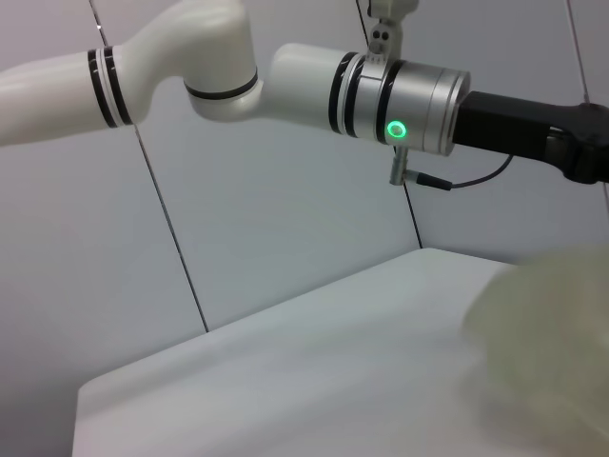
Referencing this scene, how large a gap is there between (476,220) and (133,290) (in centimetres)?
52.8

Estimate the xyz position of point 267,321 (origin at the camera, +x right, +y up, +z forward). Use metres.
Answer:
(-0.065, -0.138, 0.867)

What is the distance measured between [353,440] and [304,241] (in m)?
0.493

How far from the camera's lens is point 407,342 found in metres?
0.654

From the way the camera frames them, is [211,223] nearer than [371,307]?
No

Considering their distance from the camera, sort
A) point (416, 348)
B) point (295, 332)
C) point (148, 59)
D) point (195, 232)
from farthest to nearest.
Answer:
point (195, 232) → point (295, 332) → point (416, 348) → point (148, 59)

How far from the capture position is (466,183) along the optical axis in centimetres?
85.0

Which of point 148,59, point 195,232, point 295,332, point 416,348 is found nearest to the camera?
point 148,59

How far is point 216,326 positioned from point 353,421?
0.440m

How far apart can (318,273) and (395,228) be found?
6.44 inches

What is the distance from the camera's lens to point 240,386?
67.2 centimetres

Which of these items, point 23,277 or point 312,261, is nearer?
point 23,277

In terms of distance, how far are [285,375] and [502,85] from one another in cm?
44.5

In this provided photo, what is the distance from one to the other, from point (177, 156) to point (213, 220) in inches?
4.41

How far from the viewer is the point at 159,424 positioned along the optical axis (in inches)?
25.09

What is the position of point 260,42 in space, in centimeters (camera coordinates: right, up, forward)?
(-7.8, 29.1, 89.7)

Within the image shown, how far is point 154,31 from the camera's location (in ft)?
1.414

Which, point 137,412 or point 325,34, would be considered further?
point 325,34

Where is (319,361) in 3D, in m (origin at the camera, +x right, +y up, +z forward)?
(0.010, -0.154, 0.675)

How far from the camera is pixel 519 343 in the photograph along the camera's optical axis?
0.505 metres

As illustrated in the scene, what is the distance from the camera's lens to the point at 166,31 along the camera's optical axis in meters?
0.426

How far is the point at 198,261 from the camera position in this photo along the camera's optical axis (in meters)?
0.903

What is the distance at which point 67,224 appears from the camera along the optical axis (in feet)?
2.731
